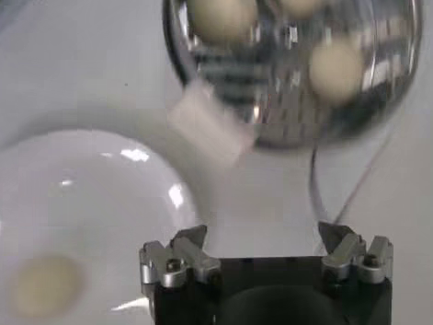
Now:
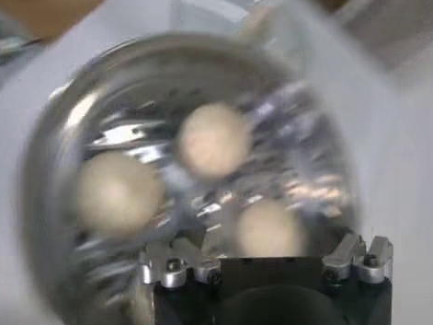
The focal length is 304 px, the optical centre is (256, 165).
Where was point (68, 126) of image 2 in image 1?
out of view
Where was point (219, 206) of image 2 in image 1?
[297, 39]
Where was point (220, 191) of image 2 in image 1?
[299, 26]
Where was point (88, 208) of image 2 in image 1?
[203, 12]
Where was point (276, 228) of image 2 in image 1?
[345, 59]
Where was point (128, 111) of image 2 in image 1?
out of view
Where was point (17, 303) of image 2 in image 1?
[128, 111]
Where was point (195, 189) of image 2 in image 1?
[279, 20]
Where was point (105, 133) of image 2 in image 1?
out of view
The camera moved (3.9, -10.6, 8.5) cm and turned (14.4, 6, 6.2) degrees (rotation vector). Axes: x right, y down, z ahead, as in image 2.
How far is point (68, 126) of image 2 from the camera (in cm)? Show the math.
In image 1: out of view, so can't triangulate
Depth ≈ 25.2 cm
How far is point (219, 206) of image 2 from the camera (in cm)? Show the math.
In image 1: (297, 39)
Lens distortion: small
With the camera's turn undone = (297, 39) rotated by (-14.4, -6, -6.2) degrees = (254, 120)
Disparity in y = 120 − 206 = -86 px
Pixels from centre = 120 − 165 = -45 px
Depth = (focal length × move down − pixels from centre × move ahead) / disparity = (304 × (-10.6) − (-45) × 8.5) / (-86) = (-3222.4 − (-382.5)) / (-86) = -2839.9 / (-86) = 33.0 cm
